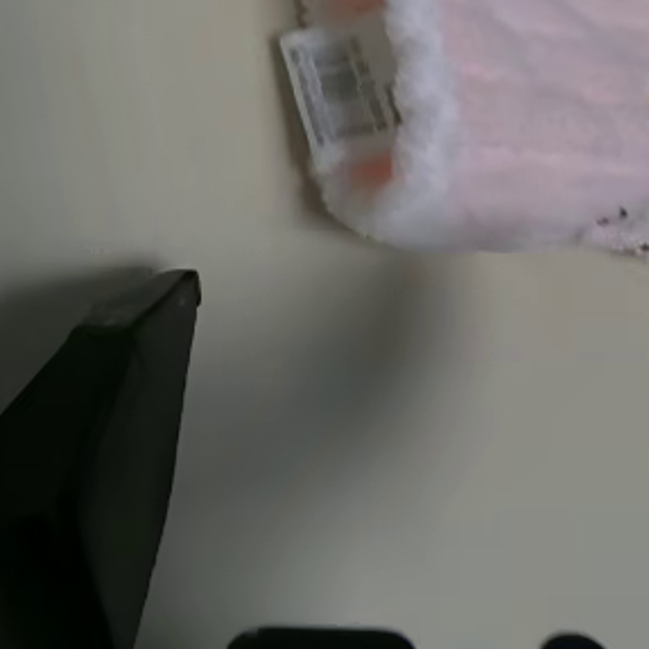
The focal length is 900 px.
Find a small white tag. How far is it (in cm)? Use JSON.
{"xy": [340, 84], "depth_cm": 15.2}
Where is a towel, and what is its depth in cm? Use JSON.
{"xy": [593, 84], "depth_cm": 18.0}
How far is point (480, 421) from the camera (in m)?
0.187
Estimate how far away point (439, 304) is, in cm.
18.4
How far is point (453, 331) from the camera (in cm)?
18.5
